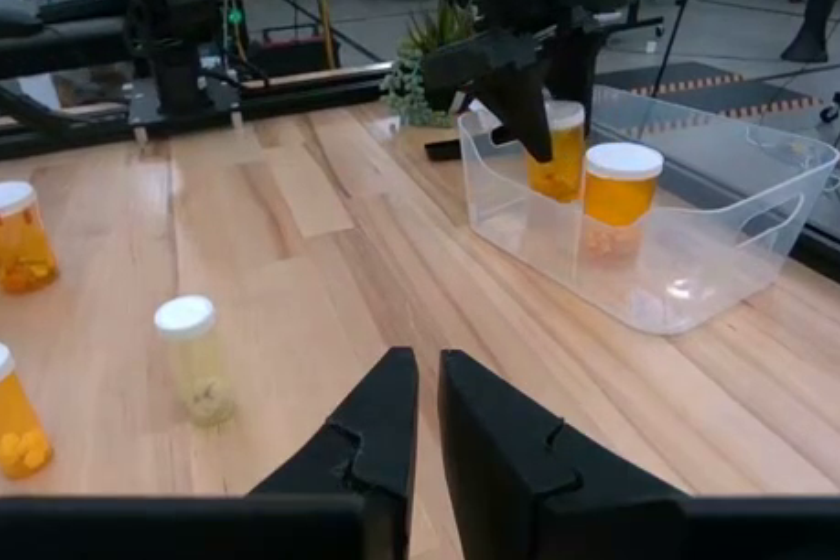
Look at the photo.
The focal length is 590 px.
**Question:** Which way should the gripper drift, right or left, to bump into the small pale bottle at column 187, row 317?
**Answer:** left

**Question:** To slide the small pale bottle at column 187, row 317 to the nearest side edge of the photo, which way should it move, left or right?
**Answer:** left

